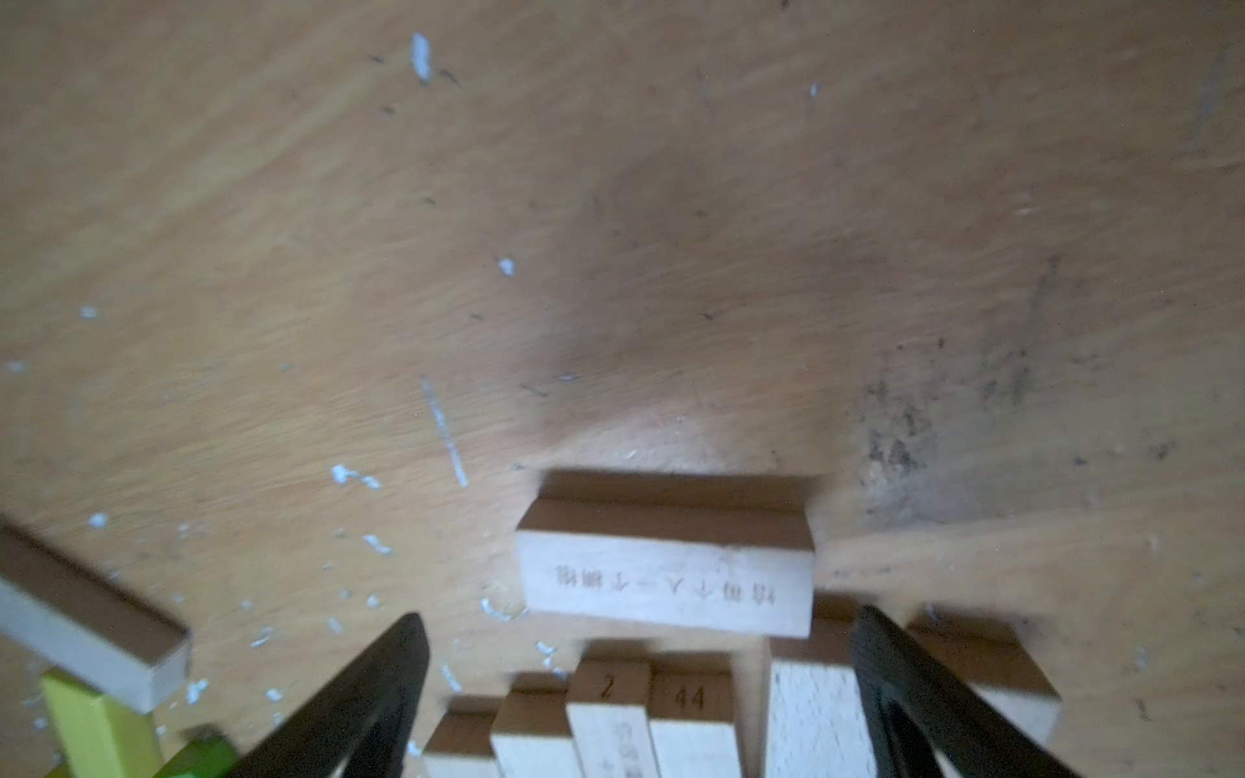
The object referred to as the pale wooden block near <642, 563> is roughly 7.1cm long.
